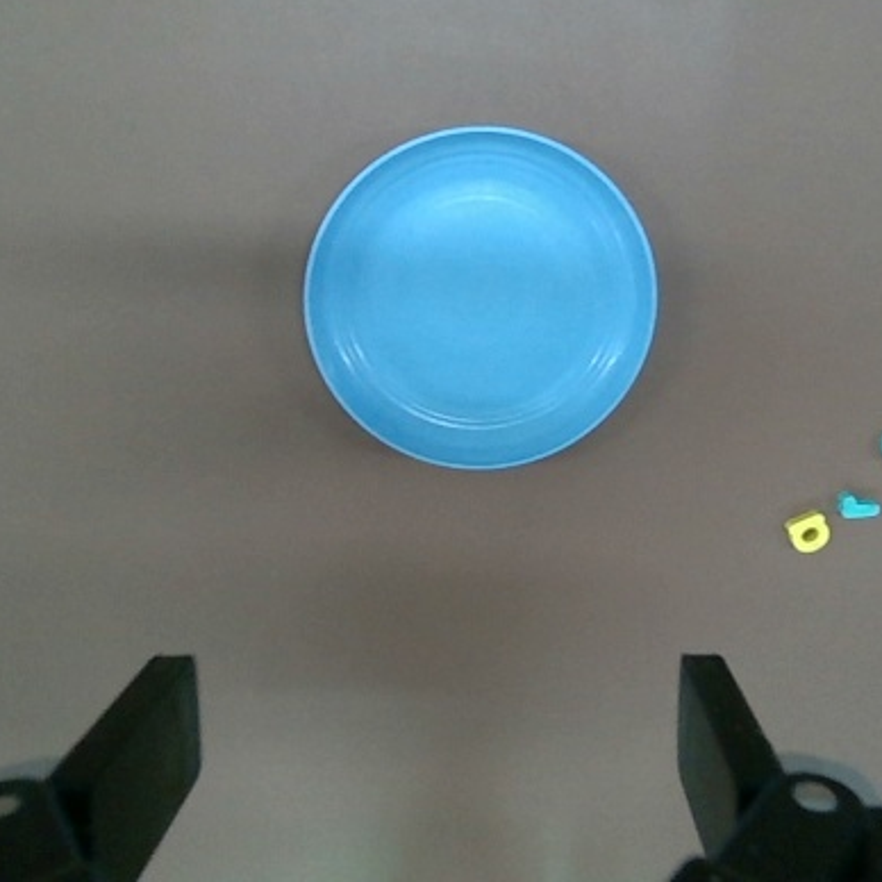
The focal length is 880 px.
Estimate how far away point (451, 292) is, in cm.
51.3
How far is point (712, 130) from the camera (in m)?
0.502
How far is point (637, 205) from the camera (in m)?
0.511
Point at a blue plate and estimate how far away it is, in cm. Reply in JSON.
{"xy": [478, 296], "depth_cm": 51.5}
